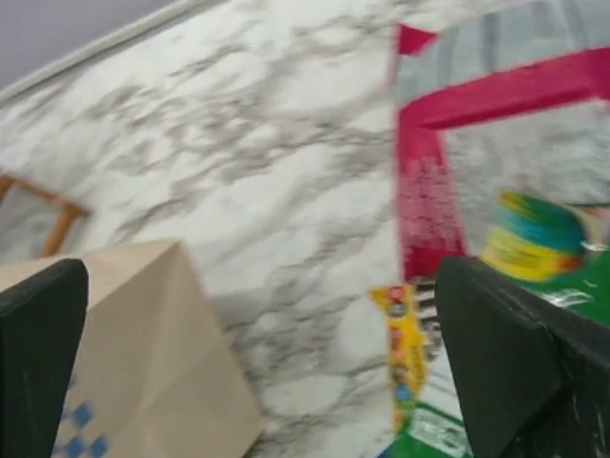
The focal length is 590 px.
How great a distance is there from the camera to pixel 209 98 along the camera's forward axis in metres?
0.580

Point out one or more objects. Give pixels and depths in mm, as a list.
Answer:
- bag [113, 410]: 325 mm

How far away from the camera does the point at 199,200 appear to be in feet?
1.756

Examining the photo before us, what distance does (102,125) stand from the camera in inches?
26.25

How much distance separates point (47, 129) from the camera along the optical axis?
0.735 meters

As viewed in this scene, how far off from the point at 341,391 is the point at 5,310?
319 mm

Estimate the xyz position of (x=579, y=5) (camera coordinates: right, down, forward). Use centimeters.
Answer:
(15.3, -12.5, 32.6)

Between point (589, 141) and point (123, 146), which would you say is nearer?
point (589, 141)

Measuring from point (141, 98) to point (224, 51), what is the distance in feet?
0.381

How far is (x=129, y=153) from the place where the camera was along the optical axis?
24.34 inches

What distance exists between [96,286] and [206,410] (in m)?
0.109

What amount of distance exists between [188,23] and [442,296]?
58.1cm

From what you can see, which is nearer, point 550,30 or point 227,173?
point 550,30

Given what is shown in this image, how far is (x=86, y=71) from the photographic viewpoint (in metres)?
0.733

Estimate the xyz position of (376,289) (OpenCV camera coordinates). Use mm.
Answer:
(45, 38, 379)

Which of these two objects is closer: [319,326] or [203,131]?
[319,326]

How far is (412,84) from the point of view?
0.368 m

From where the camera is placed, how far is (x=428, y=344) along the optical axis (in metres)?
0.347
